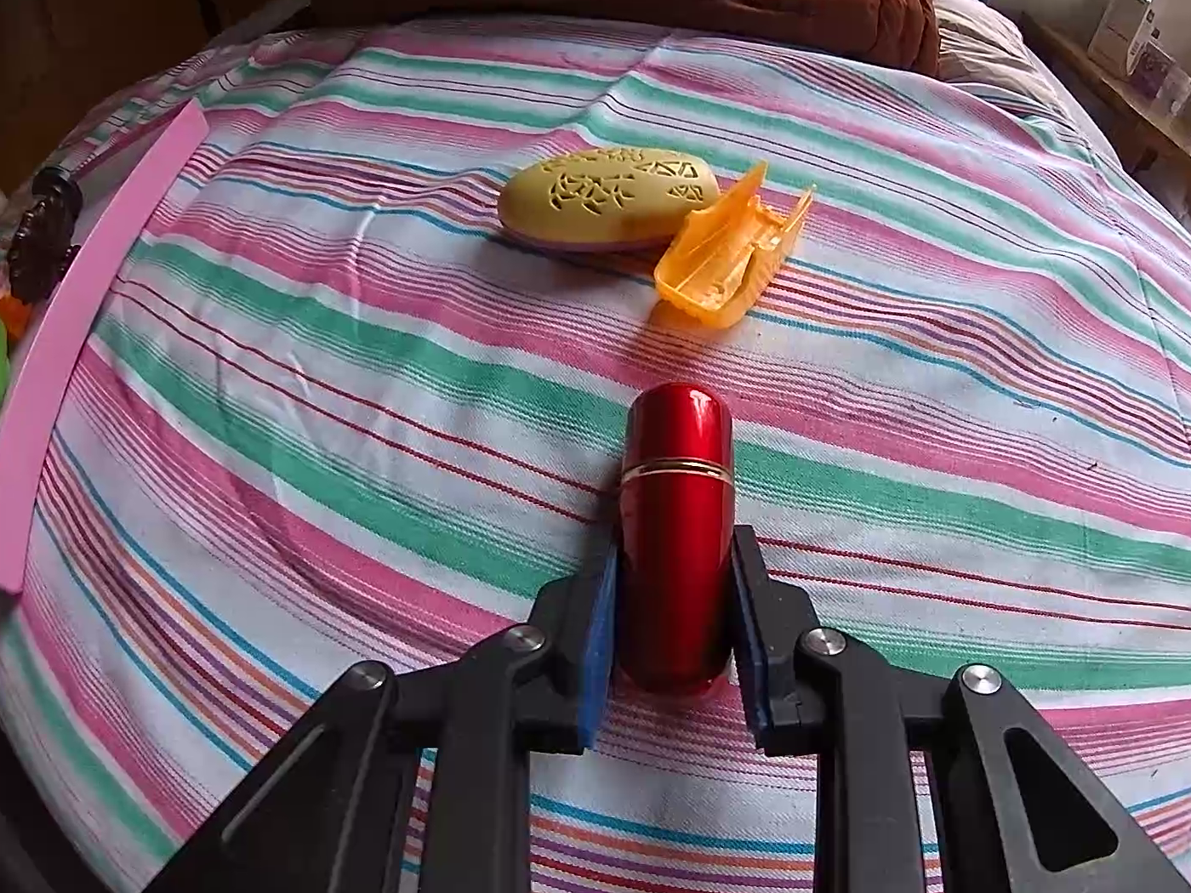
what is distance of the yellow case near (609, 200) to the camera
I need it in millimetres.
~155 millimetres.
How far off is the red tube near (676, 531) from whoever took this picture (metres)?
~0.105 metres.
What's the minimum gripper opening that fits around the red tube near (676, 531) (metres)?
~0.023 metres.
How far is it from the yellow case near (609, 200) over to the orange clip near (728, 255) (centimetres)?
~4.1 centimetres.
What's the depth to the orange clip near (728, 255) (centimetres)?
~15.7 centimetres.
